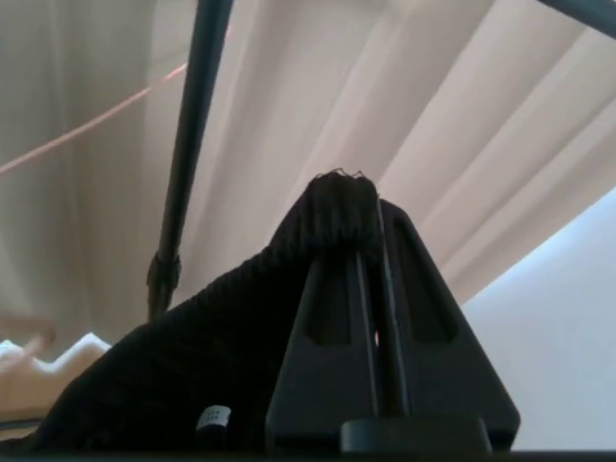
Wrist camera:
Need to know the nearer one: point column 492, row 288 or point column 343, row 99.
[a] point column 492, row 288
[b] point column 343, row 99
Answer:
b
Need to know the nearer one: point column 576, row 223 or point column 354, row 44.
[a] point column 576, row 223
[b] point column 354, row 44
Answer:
b
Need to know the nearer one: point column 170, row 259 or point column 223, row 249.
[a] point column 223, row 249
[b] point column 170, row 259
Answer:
b
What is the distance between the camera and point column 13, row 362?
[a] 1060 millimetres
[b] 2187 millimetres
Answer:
a
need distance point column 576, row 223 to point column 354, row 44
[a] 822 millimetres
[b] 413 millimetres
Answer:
a
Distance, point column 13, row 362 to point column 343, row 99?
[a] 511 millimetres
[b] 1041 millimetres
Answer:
b
